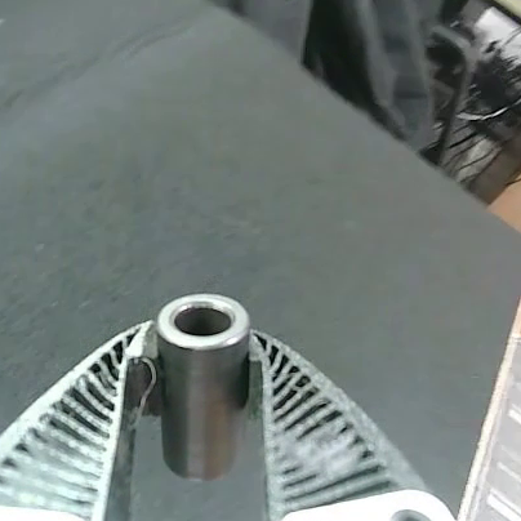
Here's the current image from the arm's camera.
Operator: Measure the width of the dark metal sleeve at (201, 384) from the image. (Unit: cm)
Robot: I'd estimate 2.0 centimeters.
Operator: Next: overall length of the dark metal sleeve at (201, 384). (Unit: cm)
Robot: Around 4.3 centimeters, longest side.
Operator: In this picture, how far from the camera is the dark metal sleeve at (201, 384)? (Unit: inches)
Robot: Somewhere near 4.7 inches.
